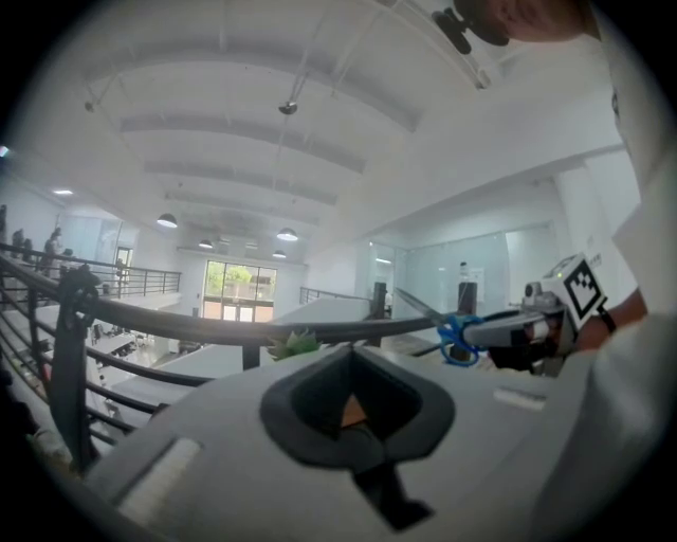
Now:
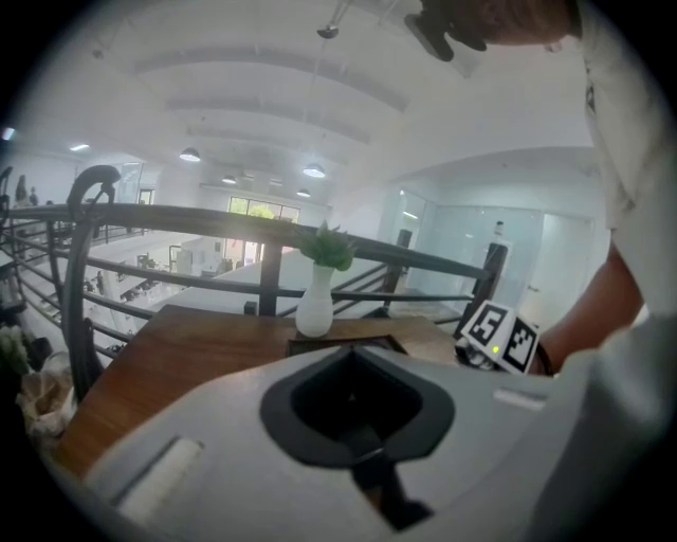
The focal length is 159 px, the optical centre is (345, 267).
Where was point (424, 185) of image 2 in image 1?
[391, 234]
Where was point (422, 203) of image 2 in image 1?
[392, 251]
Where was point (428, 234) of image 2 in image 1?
[403, 275]
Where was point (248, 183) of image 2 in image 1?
[224, 247]
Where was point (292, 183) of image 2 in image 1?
[267, 246]
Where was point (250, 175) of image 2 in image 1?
[226, 239]
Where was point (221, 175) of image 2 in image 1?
[198, 239]
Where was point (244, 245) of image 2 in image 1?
[223, 308]
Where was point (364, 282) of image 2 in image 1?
hidden
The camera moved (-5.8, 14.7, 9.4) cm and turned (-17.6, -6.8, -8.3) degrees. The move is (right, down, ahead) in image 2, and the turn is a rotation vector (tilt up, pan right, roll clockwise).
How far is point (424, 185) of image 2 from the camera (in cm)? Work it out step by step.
Match in image 1: (391, 234)
Lens distortion: too large to triangulate
Depth by eye ≈ 339.0 cm
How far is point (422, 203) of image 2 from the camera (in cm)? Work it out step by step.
Match in image 1: (392, 251)
Lens distortion: too large to triangulate
Depth by eye ≈ 370.6 cm
